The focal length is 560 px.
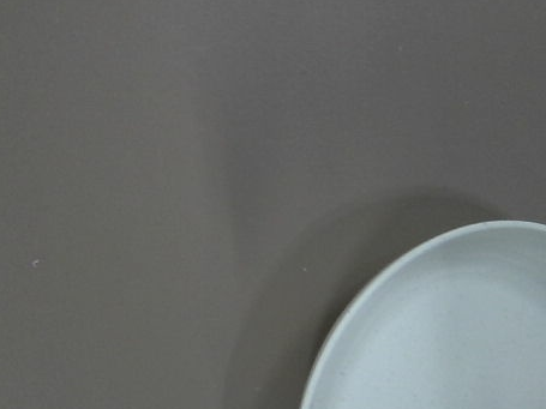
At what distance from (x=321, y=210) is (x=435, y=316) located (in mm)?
78

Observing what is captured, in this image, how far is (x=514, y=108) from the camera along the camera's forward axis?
0.287 metres

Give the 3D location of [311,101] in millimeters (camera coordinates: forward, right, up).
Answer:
(249, 17, 45)

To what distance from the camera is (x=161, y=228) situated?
229 millimetres

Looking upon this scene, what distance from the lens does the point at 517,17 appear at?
285mm

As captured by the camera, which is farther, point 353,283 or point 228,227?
point 353,283

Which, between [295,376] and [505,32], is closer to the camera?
[295,376]

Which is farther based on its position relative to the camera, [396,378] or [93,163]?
[396,378]

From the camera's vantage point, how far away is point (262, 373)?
9.72 inches

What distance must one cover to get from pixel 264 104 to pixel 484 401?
185 mm

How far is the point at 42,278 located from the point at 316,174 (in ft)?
0.405

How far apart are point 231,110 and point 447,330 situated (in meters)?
0.148

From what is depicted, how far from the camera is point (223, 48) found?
23.4 cm

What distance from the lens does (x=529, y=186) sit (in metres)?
0.294

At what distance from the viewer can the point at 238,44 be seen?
0.237 meters

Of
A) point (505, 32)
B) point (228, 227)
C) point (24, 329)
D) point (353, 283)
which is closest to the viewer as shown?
point (24, 329)

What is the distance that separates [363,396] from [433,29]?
6.87 inches

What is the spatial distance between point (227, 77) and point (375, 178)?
0.270ft

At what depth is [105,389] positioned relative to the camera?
0.223 m

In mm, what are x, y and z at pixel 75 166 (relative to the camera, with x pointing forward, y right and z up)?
(216, -78, 15)

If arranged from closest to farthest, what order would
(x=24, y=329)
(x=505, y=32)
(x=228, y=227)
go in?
1. (x=24, y=329)
2. (x=228, y=227)
3. (x=505, y=32)

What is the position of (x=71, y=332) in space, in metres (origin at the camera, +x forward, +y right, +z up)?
(0.218, -0.081, -0.051)

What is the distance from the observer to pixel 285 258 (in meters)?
0.248
